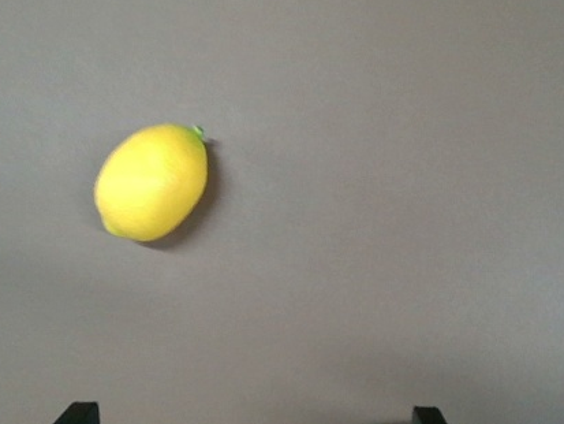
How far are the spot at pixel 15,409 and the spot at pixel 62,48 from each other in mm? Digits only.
274
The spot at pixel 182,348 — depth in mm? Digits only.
386
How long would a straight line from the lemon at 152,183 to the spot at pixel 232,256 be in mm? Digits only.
85
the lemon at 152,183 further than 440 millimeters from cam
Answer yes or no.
no
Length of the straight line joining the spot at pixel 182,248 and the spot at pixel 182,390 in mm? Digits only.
104
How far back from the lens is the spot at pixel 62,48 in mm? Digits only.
410
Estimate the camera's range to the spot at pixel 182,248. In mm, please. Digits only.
393
